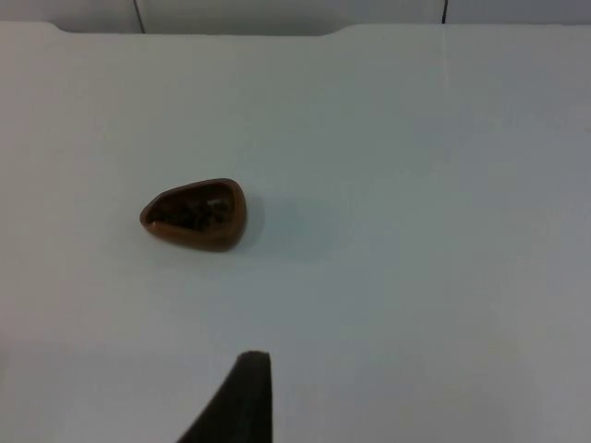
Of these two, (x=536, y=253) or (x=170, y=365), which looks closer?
(x=170, y=365)

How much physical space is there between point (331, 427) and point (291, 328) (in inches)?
3.34

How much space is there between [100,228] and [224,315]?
6.21 inches

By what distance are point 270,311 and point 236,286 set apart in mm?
39

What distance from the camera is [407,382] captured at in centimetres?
40.7

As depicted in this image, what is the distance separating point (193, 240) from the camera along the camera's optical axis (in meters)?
0.481

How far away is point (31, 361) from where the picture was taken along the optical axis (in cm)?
43.5

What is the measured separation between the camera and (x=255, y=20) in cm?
74.7

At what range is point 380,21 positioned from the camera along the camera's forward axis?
0.731 metres

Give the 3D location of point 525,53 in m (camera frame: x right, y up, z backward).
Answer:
(0.272, 0.217, -0.669)

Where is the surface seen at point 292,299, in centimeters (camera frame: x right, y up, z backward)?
(-0.2, -5.1, -45.9)

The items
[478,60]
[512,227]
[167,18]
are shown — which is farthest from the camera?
[167,18]

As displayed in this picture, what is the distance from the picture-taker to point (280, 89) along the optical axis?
0.651 metres

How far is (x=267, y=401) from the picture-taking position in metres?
0.102

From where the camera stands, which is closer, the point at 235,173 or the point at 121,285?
the point at 121,285

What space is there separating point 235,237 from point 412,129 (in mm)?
233

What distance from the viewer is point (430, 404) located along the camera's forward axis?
1.298 feet

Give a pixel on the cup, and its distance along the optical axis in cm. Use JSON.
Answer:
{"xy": [196, 213], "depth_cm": 51.6}
